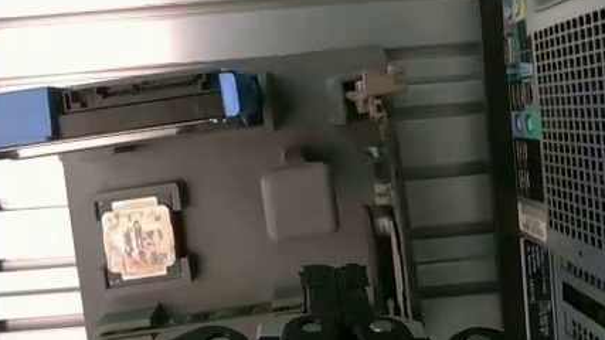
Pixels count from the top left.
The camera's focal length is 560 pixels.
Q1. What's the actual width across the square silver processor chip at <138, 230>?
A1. 4.3 centimetres

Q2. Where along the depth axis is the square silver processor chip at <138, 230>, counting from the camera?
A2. 34.5 centimetres

